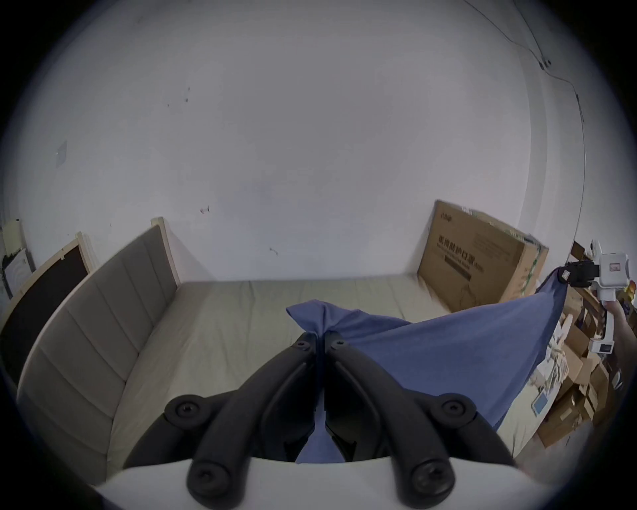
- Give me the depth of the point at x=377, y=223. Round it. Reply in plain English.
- The point at x=377, y=223 is at a depth of 97 cm.
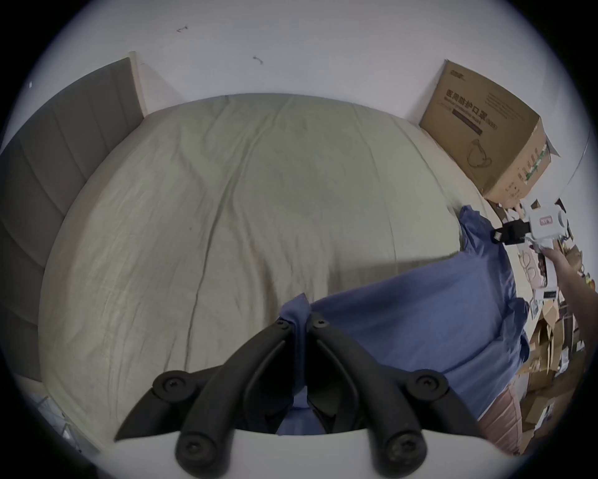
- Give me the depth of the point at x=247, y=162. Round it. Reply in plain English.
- The point at x=247, y=162 is at a depth of 31 cm.
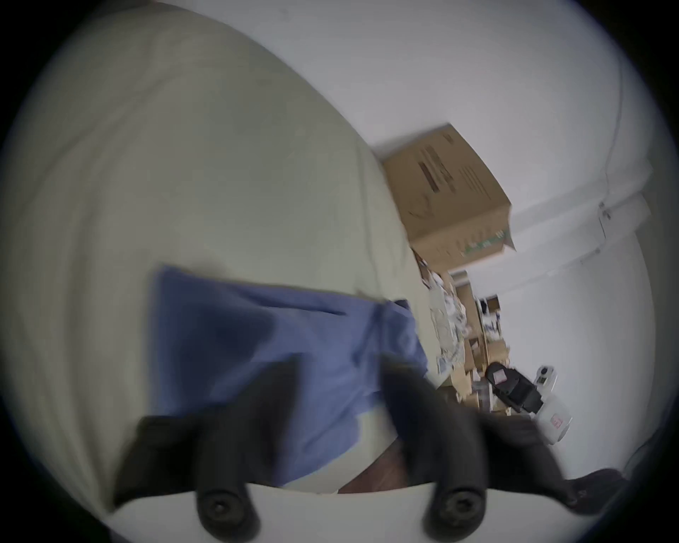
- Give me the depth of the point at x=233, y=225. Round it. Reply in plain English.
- The point at x=233, y=225 is at a depth of 18 cm.
